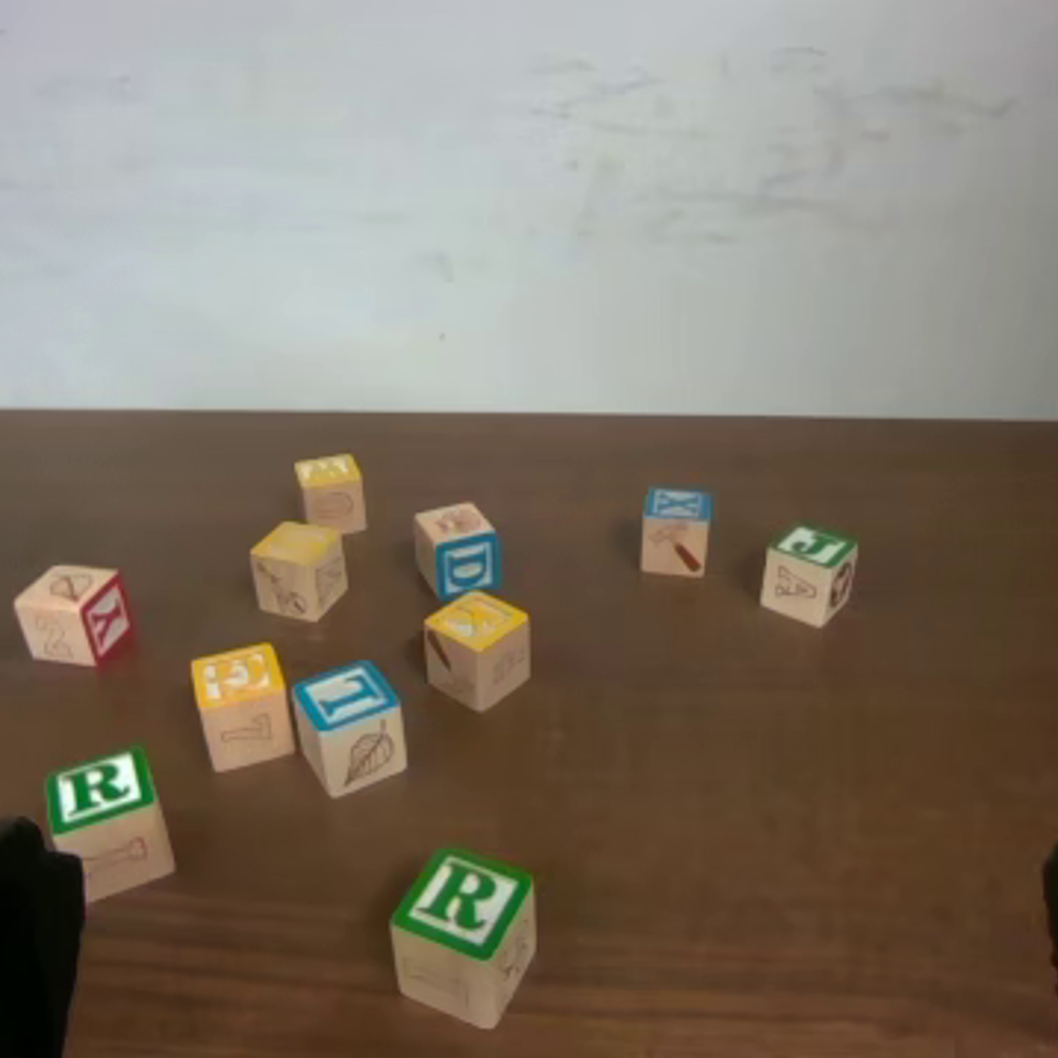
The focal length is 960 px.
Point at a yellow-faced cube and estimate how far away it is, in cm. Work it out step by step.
Position in the image: (475, 629)
Endpoints: (477, 593), (477, 708)
Apparent size = 708 - 593 = 115 px
Physical size ~ 4.5 cm
Depth = focal length * physical size / apparent size = 960 * 4.5 / 115 = 37.6 cm
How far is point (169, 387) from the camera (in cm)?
63.9
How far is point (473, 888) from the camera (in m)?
0.26
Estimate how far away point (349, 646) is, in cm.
41.1
